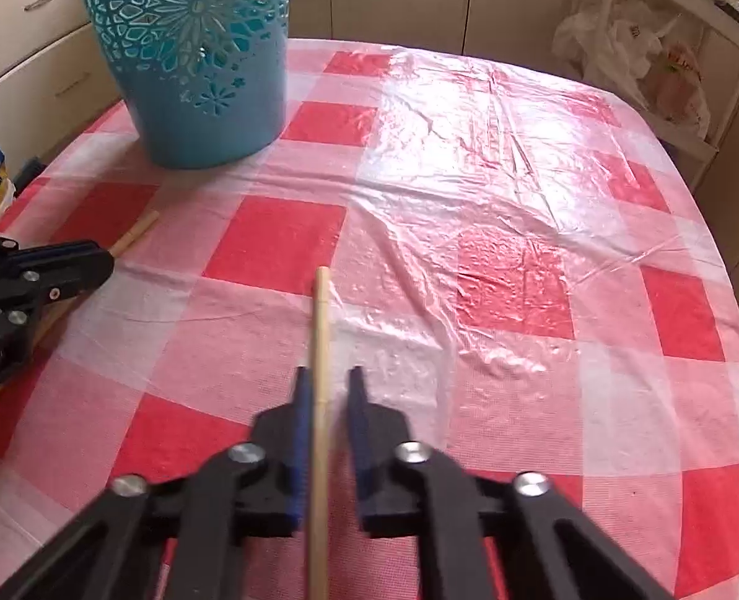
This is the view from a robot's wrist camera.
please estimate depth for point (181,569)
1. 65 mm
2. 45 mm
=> 2
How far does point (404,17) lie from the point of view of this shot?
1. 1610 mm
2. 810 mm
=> 2
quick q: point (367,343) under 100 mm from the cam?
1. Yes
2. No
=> 2
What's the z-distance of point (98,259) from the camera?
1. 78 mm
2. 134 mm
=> 2
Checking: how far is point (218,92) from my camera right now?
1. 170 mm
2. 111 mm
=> 1
